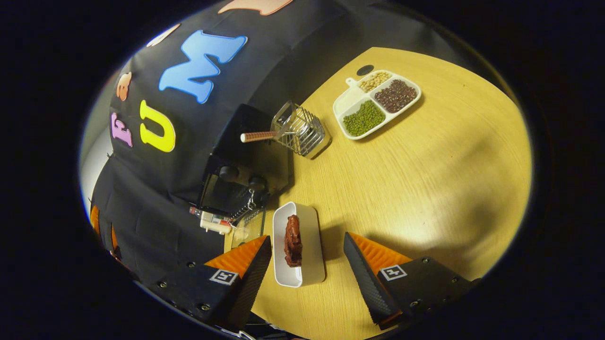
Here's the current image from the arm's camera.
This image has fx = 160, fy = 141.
camera distance: the surface at <307, 85> less than the surface at <299, 186>?
No
Is the surface at <208, 100> farther from the camera than the surface at <324, 274>, or is it the other way around?
The surface at <208, 100>
Would you say the surface at <373, 92> is behind the surface at <249, 102>, depth-wise, from the camera's view?
No
What is the depth value of the surface at <305, 246>?
Roughly 0.181m
